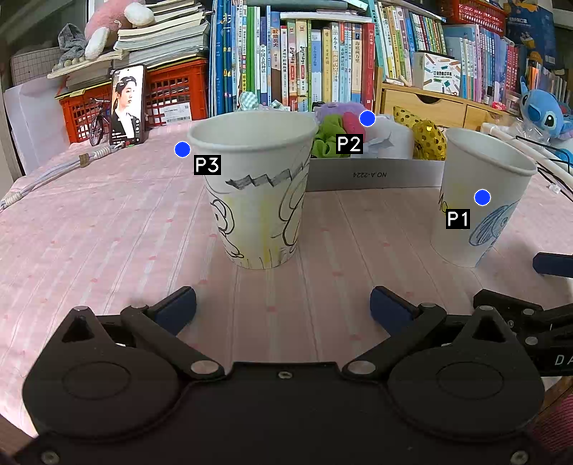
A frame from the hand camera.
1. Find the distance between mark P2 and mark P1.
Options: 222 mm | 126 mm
222 mm
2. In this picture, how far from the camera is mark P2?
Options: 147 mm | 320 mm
320 mm
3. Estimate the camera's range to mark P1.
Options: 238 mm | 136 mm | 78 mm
136 mm
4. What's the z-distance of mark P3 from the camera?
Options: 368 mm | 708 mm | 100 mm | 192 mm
368 mm
